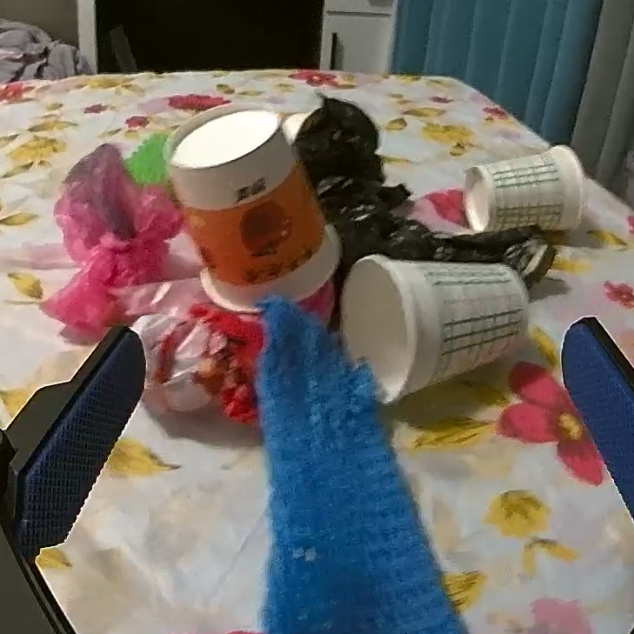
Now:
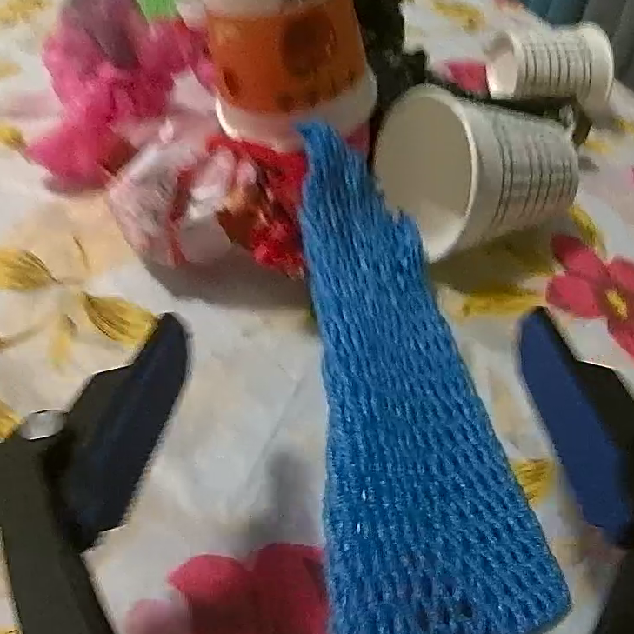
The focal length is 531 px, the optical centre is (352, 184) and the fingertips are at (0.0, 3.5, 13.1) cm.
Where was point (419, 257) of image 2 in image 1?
[372, 403]
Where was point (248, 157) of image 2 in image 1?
[218, 329]
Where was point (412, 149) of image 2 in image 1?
[366, 306]
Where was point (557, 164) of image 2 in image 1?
[503, 310]
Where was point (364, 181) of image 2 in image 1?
[323, 340]
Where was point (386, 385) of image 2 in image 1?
[323, 515]
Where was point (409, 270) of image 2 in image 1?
[360, 416]
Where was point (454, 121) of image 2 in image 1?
[393, 288]
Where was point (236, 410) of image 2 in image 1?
[213, 529]
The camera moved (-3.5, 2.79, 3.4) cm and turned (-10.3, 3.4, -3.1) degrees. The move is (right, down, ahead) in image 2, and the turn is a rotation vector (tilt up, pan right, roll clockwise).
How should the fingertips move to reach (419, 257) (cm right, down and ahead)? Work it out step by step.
Match in image 1: (372, 403)
Lens distortion: noticeable, but triangulation still works here
Without the rotation = (372, 403) rotated by (10.3, -3.4, 3.1) degrees = (331, 298)
Shift in x = 331 − 419 = -88 px
Pixels from centre = 331 − 352 = -21 px
Depth = (focal length × move right − pixels from centre × move ahead) ÷ shift = (531 × (-3.5) − (-21) × 3.4) ÷ (-88) = (-1858.5 − (-71.4)) ÷ (-88) = -1787.1 ÷ (-88) = 20.3 cm
Right of the camera = (x − centre x) × depth ÷ focal length = (419 − 352) × 20.3 ÷ 531 = 2.6 cm
Down from the camera = (y − centre y) × depth ÷ focal length = (257 − 184) × 20.3 ÷ 531 = 2.8 cm
From the fingertips = (right, down, depth) − fingertips = (2.6, 2.8, 20.3) − (0.0, 3.5, 13.1) = (2.6, -0.7, 7.2) cm
Between the fingers? no
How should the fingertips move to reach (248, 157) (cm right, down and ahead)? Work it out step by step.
Match in image 1: (218, 329)
Lens distortion: too large to triangulate
Estimated depth ≈ 17.8 cm
Right of the camera = (x − centre x) × depth ÷ focal length = (248 − 352) × 17.8 ÷ 531 = -3.5 cm
Down from the camera = (y − centre y) × depth ÷ focal length = (157 − 184) × 17.8 ÷ 531 = -0.9 cm
From the fingertips = (right, down, depth) − fingertips = (-3.5, -0.9, 17.8) − (0.0, 3.5, 13.1) = (-3.5, -4.4, 4.7) cm
Between the fingers? no
